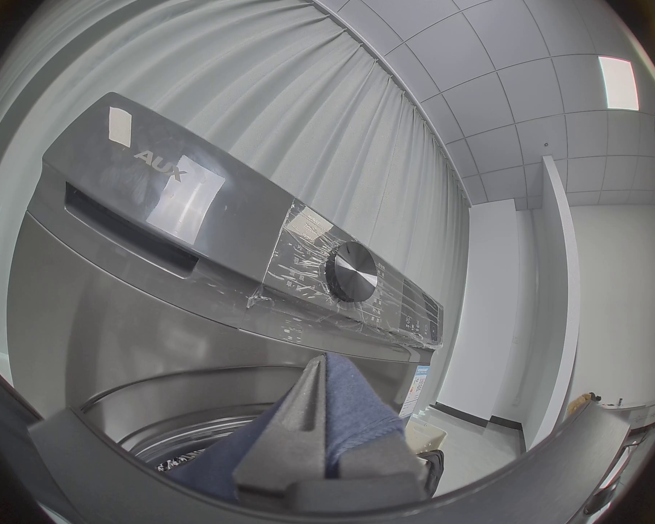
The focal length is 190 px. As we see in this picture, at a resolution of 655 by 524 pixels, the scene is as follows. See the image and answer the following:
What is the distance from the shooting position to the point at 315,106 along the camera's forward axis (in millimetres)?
808

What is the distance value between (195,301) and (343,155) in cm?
98.6

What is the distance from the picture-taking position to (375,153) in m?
1.025

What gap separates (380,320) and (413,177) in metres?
1.387

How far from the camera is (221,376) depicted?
5.12 inches

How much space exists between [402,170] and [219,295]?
137.9cm

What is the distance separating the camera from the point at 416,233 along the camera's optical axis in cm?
121.9

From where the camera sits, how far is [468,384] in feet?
5.212

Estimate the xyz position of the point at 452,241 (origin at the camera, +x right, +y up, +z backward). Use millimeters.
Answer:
(1331, 210, -1757)

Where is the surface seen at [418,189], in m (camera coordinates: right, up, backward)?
(0.689, 0.552, -1.282)

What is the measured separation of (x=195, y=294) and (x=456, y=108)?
7.947 feet

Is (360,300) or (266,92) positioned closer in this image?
(360,300)

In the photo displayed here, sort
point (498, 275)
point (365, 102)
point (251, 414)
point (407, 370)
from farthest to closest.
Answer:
point (498, 275)
point (365, 102)
point (407, 370)
point (251, 414)

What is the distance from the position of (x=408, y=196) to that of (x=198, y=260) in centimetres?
133.1

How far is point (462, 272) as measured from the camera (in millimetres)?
1972

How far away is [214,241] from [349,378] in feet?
0.381

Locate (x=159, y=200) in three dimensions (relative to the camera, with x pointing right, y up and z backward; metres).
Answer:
(-0.110, 0.040, -0.093)

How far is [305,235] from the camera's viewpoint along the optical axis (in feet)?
0.549

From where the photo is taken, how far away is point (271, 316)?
14.6 cm

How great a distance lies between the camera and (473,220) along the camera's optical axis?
7.630ft

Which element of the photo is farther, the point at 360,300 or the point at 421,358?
the point at 421,358

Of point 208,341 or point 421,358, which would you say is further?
point 421,358

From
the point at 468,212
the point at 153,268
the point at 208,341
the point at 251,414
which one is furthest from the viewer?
the point at 468,212
